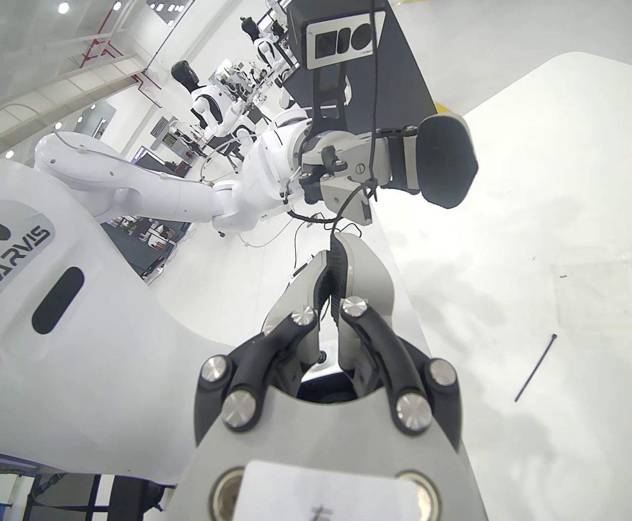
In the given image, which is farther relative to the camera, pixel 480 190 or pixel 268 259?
pixel 268 259

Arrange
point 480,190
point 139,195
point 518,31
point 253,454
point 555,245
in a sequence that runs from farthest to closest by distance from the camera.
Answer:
point 518,31 → point 480,190 → point 139,195 → point 555,245 → point 253,454

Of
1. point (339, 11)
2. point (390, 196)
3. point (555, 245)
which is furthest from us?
point (390, 196)

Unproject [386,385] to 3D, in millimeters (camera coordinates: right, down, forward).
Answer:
(17, 38, 65)

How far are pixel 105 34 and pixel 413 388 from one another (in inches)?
287.56

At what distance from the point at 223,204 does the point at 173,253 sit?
14.138ft

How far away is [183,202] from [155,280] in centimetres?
434.5

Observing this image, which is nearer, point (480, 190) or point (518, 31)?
point (480, 190)

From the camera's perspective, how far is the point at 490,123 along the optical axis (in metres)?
0.540

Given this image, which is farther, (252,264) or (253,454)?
(252,264)

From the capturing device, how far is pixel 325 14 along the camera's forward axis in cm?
14.6

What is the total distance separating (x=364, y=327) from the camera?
7.8cm

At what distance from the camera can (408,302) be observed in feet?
1.393

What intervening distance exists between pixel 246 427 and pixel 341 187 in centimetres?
16.8

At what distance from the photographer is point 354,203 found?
19.7cm

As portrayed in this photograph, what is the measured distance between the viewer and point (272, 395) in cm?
6.3

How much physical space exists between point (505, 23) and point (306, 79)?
199.6cm

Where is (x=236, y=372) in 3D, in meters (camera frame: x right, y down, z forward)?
(-0.026, 0.036, 0.068)

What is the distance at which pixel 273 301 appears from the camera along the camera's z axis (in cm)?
173.7

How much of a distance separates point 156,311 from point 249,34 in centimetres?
361.2

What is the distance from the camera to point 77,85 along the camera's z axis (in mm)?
3849

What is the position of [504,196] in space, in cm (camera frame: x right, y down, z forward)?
(32.5, -9.6, 42.6)

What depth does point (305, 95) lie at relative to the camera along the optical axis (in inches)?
54.47
